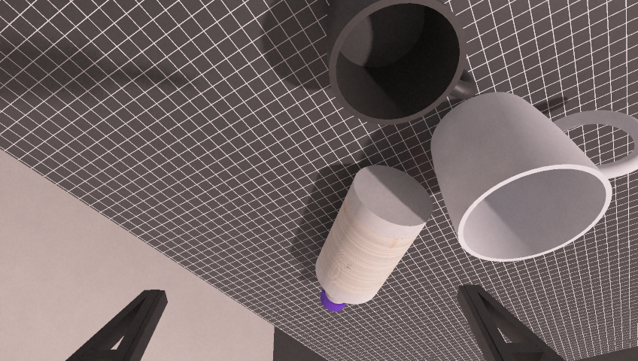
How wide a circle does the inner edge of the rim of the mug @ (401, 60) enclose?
~6.3cm
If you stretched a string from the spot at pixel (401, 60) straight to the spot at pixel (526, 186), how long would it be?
~15.1cm
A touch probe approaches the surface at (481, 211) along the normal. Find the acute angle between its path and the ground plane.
~3 deg
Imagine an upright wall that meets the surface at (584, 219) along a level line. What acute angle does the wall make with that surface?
~0 deg
